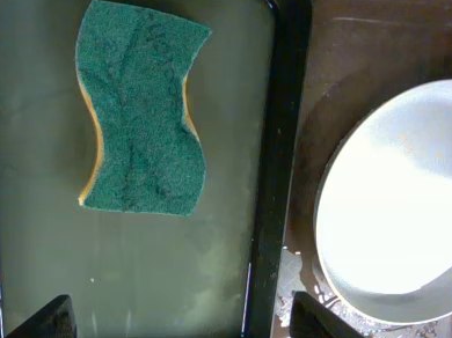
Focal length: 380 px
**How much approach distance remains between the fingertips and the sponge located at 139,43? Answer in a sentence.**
Moving straight along its axis, the tool tip reaches the level of the sponge located at 139,43 after 0.15 meters.

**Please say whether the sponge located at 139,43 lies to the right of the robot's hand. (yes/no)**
No

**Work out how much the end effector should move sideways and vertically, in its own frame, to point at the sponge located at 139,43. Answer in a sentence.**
In the gripper's frame, pointing the fingers straight at the sponge located at 139,43 calls for a shift of 0.02 meters to the left and 0.05 meters up.

